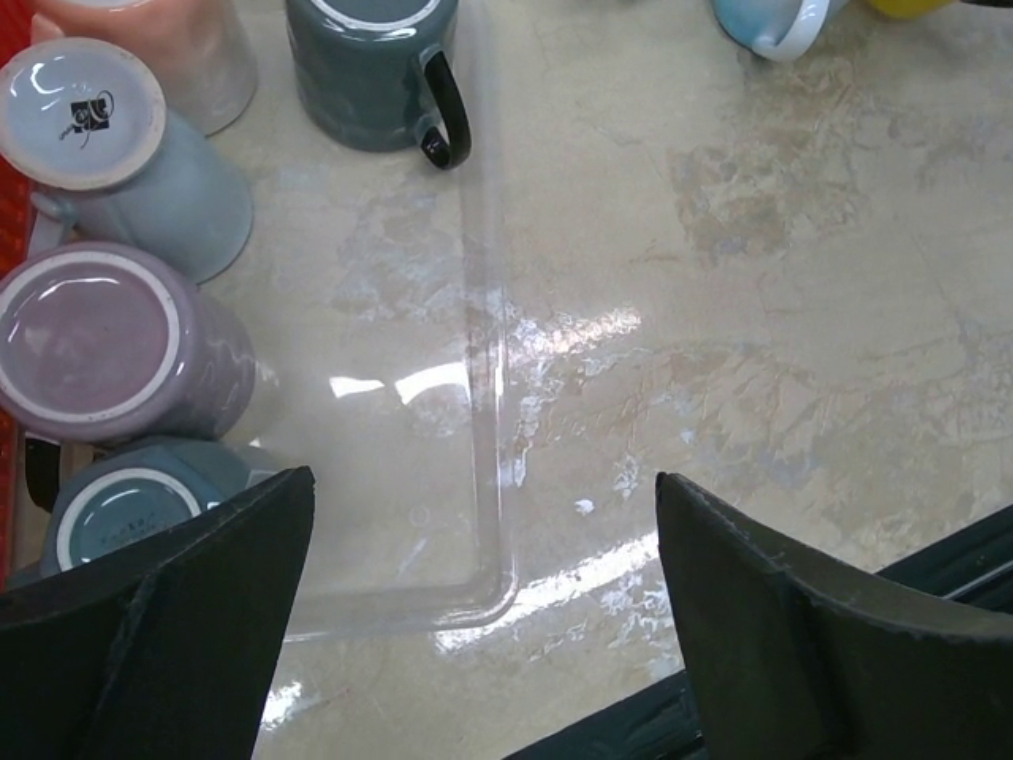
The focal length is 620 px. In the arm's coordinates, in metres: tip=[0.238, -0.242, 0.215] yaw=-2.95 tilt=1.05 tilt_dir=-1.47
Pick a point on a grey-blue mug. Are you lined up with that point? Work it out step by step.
Grey-blue mug: at (374, 78)
Spot straight below the gripper: (439, 501)
Gap right in the image ≈ -0.043 m
Gap up in the image ≈ 0.204 m
Image right, in the arm's axes = (cos(yaw), sin(yaw)) = (cos(-2.95), sin(-2.95)) = (-0.982, -0.190)
Image up, in the arm's axes = (-sin(yaw), cos(yaw)) = (0.190, -0.982)
Move = gap right × image right + gap up × image up = -0.043 × (-0.982, -0.190) + 0.204 × (0.190, -0.982) = (0.081, -0.192) m
New position = tip + move = (0.238, -0.242) + (0.081, -0.192) = (0.319, -0.434) m
Length of the move = √(0.081² + (-0.192)²) = 0.208 m
Lined up (within 0.02 m)? 0.208 ≥ 0.02, so no
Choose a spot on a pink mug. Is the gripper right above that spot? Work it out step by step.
Pink mug: at (195, 46)
Spot straight below the gripper: (439, 501)
Gap right in the image ≈ -0.127 m
Gap up in the image ≈ 0.211 m
Image right, in the arm's axes = (cos(yaw), sin(yaw)) = (cos(-2.95), sin(-2.95)) = (-0.982, -0.190)
Image up, in the arm's axes = (-sin(yaw), cos(yaw)) = (0.190, -0.982)
Move = gap right × image right + gap up × image up = -0.127 × (-0.982, -0.190) + 0.211 × (0.190, -0.982) = (0.165, -0.183) m
New position = tip + move = (0.238, -0.242) + (0.165, -0.183) = (0.403, -0.425) m
Length of the move = √(0.165² + (-0.183)²) = 0.246 m
Lined up (within 0.02 m)? 0.246 ≥ 0.02, so no
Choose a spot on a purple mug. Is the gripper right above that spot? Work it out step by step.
Purple mug: at (114, 349)
Spot straight below the gripper: (439, 501)
Gap right in the image ≈ -0.136 m
Gap up in the image ≈ 0.056 m
Image right, in the arm's axes = (cos(yaw), sin(yaw)) = (cos(-2.95), sin(-2.95)) = (-0.982, -0.190)
Image up, in the arm's axes = (-sin(yaw), cos(yaw)) = (0.190, -0.982)
Move = gap right × image right + gap up × image up = -0.136 × (-0.982, -0.190) + 0.056 × (0.190, -0.982) = (0.144, -0.029) m
New position = tip + move = (0.238, -0.242) + (0.144, -0.029) = (0.382, -0.271) m
Length of the move = √(0.144² + (-0.029)²) = 0.147 m
Lined up (within 0.02 m)? 0.147 ≥ 0.02, so no
